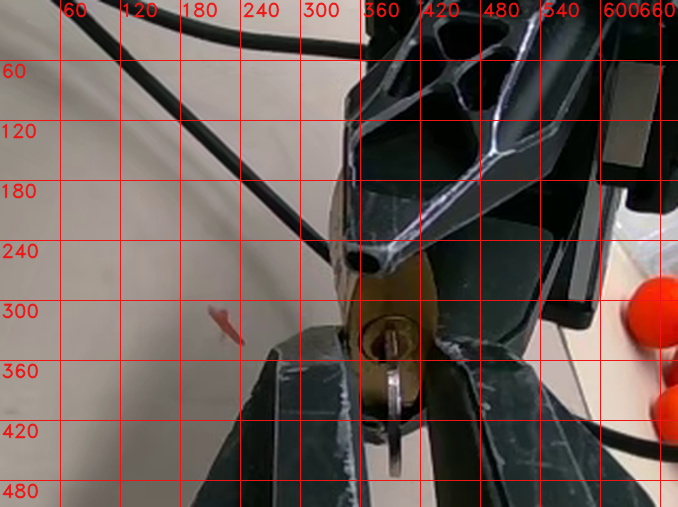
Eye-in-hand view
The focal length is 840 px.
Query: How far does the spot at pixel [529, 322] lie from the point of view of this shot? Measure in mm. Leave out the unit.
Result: 159
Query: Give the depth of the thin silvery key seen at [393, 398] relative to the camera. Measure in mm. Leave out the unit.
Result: 97
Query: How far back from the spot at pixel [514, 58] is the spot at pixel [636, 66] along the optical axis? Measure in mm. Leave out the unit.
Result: 33
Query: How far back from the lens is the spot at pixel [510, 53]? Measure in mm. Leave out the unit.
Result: 114
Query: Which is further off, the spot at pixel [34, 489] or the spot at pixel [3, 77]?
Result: spot at pixel [3, 77]
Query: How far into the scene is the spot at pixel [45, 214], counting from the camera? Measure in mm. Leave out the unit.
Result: 217
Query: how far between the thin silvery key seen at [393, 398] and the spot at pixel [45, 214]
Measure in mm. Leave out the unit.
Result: 148
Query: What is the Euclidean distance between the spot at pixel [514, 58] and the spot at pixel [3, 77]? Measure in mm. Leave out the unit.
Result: 164
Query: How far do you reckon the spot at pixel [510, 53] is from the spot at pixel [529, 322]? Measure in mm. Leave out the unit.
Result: 61
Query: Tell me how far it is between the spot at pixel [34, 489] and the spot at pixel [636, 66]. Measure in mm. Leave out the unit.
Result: 149
